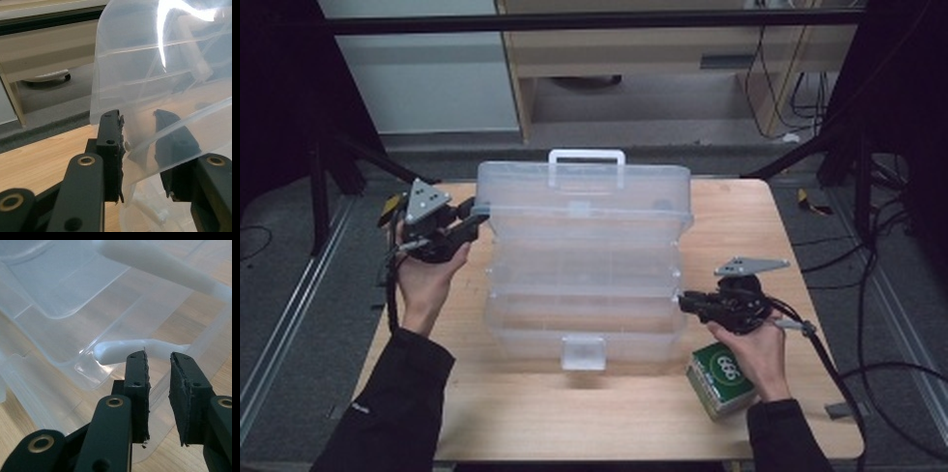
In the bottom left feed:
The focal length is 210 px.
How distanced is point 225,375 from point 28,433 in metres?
0.214

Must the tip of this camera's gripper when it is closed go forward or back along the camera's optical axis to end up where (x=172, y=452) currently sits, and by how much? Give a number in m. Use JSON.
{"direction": "forward", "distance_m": 0.069}

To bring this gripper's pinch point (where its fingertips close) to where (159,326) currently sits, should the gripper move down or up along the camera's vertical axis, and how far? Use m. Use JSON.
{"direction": "up", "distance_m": 0.044}

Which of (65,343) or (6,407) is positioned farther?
(65,343)

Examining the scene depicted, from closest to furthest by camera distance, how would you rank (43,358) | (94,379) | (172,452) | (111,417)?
(111,417)
(172,452)
(94,379)
(43,358)

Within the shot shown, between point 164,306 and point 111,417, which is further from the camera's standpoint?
point 164,306

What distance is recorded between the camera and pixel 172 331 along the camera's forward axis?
0.828ft

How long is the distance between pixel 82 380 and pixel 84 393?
0.051ft

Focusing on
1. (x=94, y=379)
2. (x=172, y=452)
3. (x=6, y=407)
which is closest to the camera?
(x=172, y=452)

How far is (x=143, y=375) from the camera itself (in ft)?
0.271

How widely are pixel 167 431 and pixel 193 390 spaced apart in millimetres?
131

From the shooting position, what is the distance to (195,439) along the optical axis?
76mm

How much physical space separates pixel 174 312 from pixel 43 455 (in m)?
0.249

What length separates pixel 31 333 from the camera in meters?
0.319

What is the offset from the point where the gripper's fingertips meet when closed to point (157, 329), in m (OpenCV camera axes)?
(0.031, -0.040, 0.149)

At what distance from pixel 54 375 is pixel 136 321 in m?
0.122

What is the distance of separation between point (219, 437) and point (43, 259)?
36.0 centimetres

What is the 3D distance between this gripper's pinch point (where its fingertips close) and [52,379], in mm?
178

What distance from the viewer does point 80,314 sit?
1.018ft

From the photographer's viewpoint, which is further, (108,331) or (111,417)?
(108,331)

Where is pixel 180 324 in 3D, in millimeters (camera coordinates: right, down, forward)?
(80, -39, 255)

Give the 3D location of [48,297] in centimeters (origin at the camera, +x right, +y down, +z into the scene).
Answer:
(-10.1, -8.9, 33.2)

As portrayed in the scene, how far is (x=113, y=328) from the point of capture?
27.6 cm

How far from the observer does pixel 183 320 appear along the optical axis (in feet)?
0.841

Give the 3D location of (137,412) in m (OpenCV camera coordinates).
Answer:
(0.008, 0.021, 0.077)

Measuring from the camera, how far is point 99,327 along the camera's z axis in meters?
0.285

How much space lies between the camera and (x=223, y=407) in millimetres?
64
